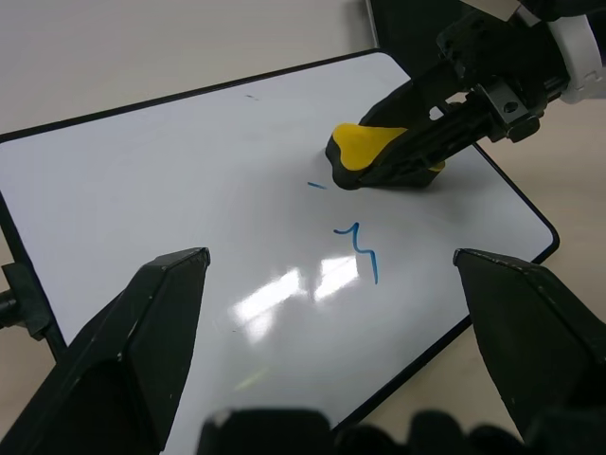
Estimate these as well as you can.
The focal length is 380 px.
(1) Let me know the depth of point 372,170. I need it in cm. Format: JSON
Solution: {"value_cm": 20.7}
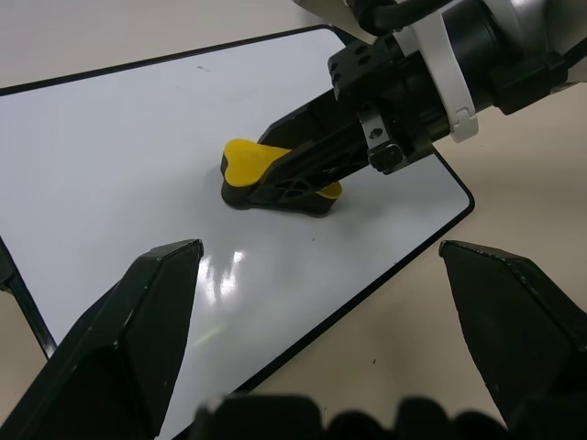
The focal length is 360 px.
(2) Let me know the depth of point 403,257. I need it in cm. Format: JSON
Solution: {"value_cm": 22.9}
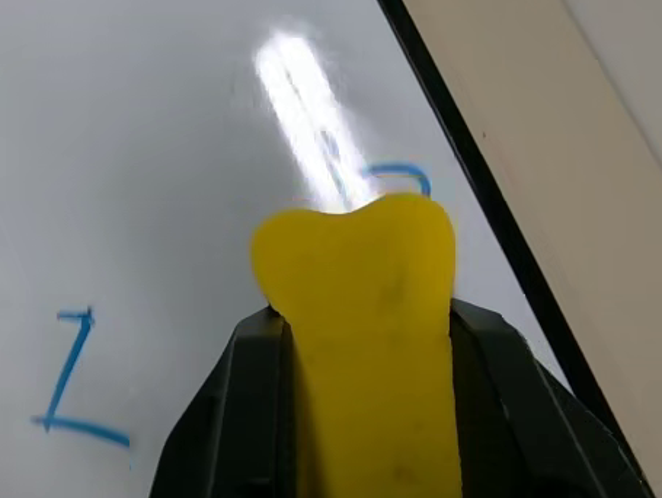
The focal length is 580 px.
(3) Let me know the depth of the eraser at pixel 367,360. I need it in cm. Format: JSON
Solution: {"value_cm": 8.6}
